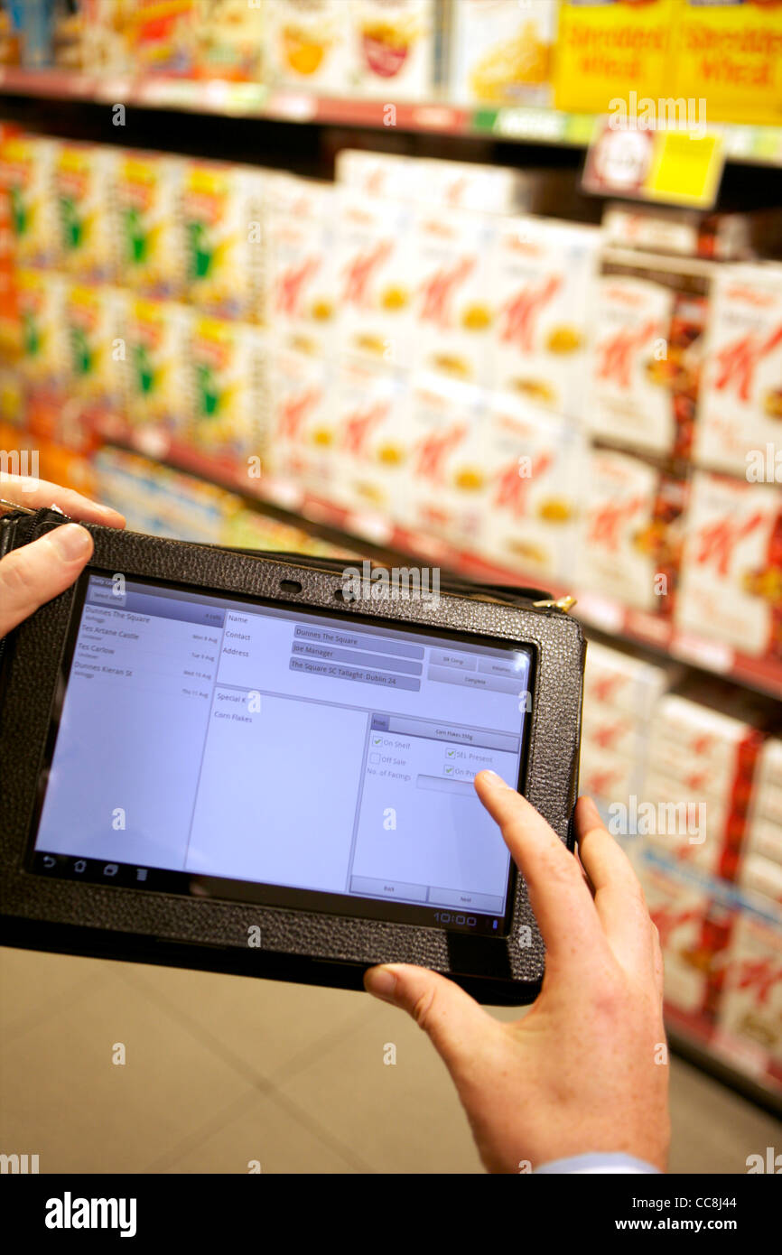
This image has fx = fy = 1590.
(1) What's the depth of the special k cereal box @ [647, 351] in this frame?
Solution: About 240.6cm.
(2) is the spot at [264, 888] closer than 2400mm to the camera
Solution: Yes
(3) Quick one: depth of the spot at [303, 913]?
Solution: It's roughly 165.9cm from the lens.
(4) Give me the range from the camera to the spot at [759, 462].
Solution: Close to 232.4cm.
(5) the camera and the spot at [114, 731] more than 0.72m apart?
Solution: Yes
